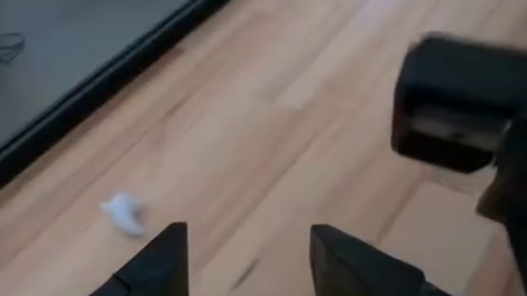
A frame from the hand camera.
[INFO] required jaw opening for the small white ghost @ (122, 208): 0.021 meters
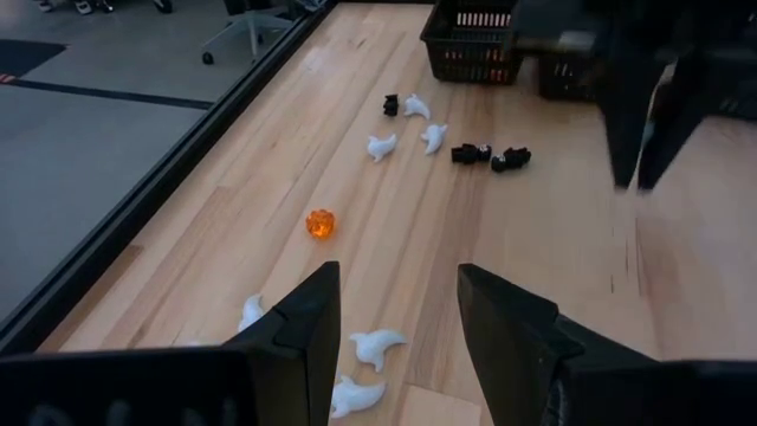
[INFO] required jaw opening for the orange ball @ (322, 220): 0.023 meters
